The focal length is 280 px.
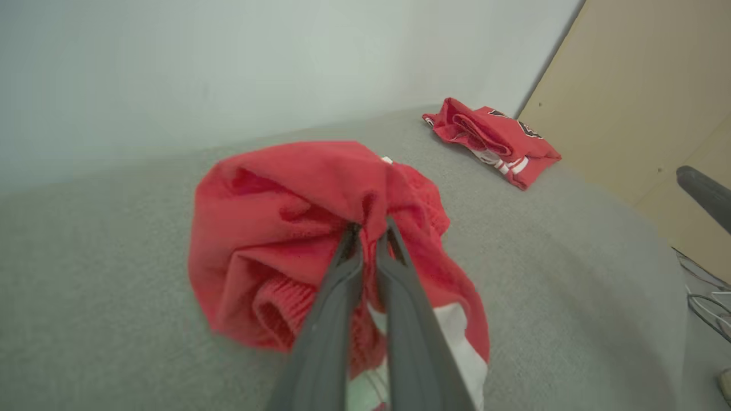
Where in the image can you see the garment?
(285, 228)

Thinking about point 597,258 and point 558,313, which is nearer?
point 558,313

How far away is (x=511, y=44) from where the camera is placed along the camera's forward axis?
840mm

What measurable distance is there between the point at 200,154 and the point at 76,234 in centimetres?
12.5

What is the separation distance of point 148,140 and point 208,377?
37.6cm

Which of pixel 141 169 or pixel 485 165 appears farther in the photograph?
pixel 485 165

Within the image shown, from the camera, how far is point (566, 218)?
13.78 inches

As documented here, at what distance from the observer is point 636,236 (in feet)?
1.200

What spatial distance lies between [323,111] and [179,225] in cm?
40.9

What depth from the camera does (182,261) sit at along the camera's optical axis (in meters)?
0.178

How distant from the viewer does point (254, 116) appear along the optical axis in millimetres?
457

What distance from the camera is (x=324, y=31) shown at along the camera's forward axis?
17.56 inches

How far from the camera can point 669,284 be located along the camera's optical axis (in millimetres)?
310

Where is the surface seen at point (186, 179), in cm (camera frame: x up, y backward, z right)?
(3.3, -23.6, -15.5)

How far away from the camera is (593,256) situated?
0.309 meters

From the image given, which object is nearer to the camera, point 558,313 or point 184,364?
point 184,364

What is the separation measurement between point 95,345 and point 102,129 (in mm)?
329

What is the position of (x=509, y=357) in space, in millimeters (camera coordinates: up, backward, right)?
(-100, -193, 104)
